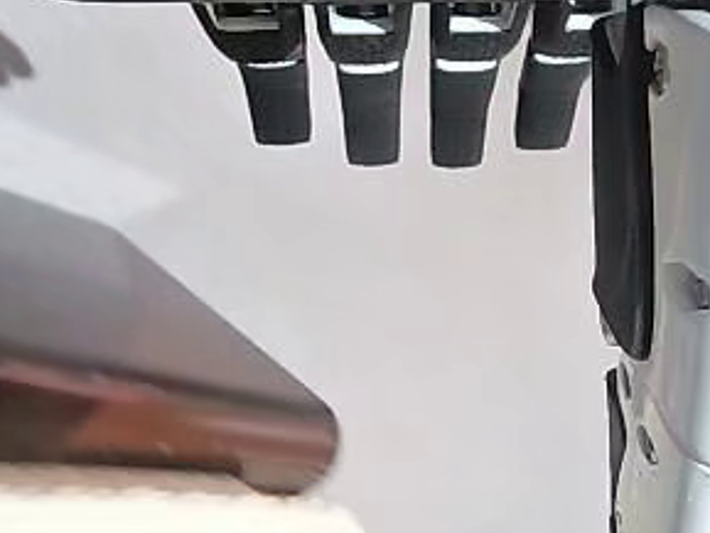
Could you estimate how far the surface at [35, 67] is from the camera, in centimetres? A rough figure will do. 64 cm
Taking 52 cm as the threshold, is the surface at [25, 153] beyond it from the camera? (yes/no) yes
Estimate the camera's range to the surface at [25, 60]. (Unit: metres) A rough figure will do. 0.63 m
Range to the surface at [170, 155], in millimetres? 734 mm
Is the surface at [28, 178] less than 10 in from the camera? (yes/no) no
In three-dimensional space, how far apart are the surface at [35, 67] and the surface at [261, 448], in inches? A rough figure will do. 15 in
